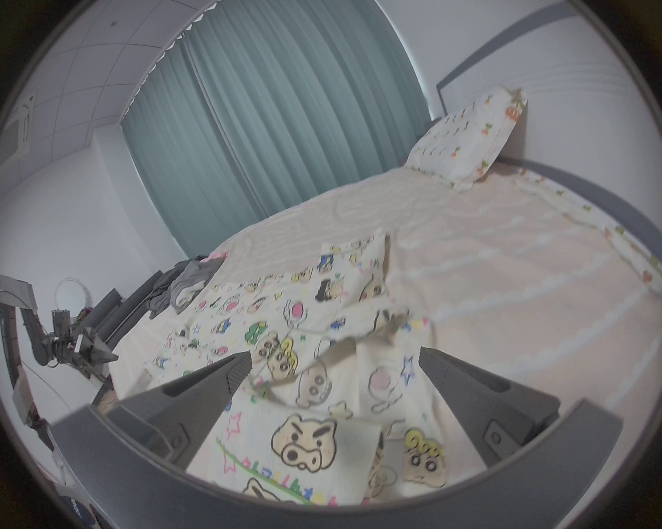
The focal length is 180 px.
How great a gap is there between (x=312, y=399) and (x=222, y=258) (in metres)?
0.872

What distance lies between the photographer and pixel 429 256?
0.828ft

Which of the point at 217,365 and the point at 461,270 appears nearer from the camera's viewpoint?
the point at 217,365

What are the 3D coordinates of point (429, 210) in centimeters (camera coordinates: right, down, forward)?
(22.8, -12.4, 37.0)

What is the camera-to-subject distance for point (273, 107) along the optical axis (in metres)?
1.143

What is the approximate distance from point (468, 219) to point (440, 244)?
0.343ft

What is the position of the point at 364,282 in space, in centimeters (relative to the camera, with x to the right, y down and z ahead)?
(4.4, 2.3, 23.0)

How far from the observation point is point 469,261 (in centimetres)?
20.7

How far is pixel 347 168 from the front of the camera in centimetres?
138.1

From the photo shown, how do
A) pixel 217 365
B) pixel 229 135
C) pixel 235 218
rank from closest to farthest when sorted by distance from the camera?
pixel 217 365
pixel 229 135
pixel 235 218

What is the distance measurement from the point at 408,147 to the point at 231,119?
5.157 ft

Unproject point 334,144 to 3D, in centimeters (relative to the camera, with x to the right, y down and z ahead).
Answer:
(3.6, -97.9, 128.0)

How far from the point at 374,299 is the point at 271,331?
0.529 ft

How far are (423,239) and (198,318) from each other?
21.11 inches

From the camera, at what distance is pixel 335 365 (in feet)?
0.584

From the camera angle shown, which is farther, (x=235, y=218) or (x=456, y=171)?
(x=235, y=218)

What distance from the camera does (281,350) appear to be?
0.187 metres

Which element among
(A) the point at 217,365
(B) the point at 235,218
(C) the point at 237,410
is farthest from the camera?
(B) the point at 235,218

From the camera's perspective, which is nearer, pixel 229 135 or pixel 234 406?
pixel 234 406

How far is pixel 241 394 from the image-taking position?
14.5cm

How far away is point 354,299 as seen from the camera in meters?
0.218

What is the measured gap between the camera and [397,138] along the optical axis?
47.33 inches

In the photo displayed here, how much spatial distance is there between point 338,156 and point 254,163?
0.769 meters
